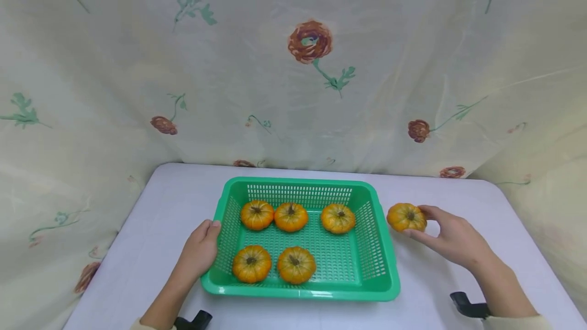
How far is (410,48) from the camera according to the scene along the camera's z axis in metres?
0.396

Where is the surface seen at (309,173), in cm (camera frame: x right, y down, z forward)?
(6.8, 3.1, 67.0)

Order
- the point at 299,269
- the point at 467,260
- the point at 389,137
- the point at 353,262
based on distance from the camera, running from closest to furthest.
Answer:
the point at 467,260
the point at 299,269
the point at 353,262
the point at 389,137

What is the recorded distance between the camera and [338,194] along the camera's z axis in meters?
0.603

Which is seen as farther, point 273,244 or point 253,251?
point 273,244

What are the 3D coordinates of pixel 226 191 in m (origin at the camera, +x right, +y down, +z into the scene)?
(-0.134, 0.068, 0.521)

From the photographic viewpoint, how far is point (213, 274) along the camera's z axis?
0.417 meters

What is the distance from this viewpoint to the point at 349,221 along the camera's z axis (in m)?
0.534

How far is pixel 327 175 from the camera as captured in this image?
0.658 m

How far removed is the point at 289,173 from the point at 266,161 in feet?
0.274

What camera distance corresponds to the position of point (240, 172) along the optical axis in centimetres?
68.9

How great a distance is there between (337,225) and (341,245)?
2.45 inches

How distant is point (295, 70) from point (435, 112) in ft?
0.997

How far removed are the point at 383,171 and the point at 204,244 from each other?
534mm

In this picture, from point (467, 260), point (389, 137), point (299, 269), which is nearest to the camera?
point (467, 260)

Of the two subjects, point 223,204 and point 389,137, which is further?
point 389,137

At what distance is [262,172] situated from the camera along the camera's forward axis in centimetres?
69.4

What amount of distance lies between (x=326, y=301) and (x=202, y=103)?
51.9 centimetres

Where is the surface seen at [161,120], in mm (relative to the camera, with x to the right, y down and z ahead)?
(-289, -111, 542)

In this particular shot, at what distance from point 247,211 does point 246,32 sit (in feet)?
1.306

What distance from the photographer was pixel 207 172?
693 millimetres

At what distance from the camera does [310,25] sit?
35.5 centimetres

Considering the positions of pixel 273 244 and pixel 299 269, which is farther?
pixel 273 244
